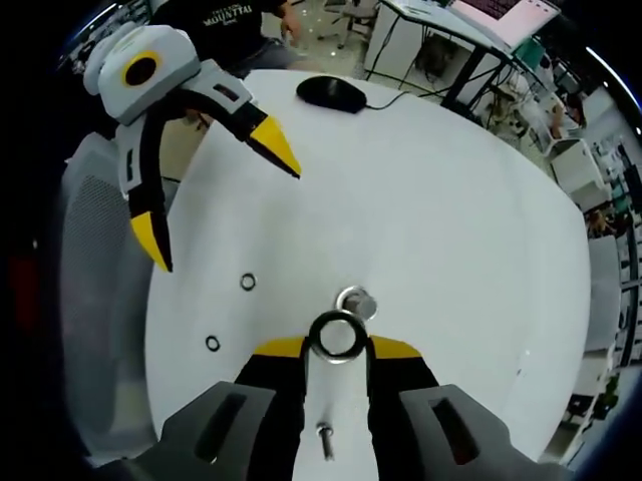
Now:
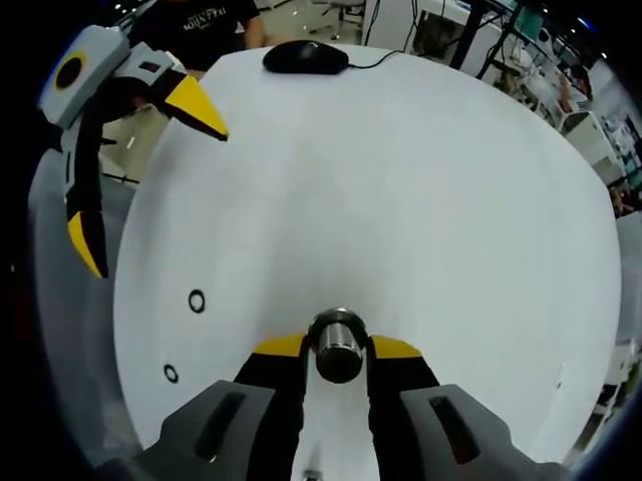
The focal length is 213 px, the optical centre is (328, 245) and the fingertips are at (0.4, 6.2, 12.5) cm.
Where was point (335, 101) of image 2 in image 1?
[355, 140]
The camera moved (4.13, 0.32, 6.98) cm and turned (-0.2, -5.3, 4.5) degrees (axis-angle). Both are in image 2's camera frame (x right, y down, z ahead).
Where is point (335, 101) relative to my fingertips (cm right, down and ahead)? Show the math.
In image 1: (355, 140)
Lens distortion: too large to triangulate
Depth ≈ 18.3 cm
Right of the camera ≈ 0.7 cm
Down from the camera ≈ -14.7 cm
Offset = (right, down, depth) - fingertips = (0.7, -14.7, 18.3) - (0.4, 6.2, 12.5) = (0.3, -20.9, 5.8) cm
Is that point where the fingertips would close? no
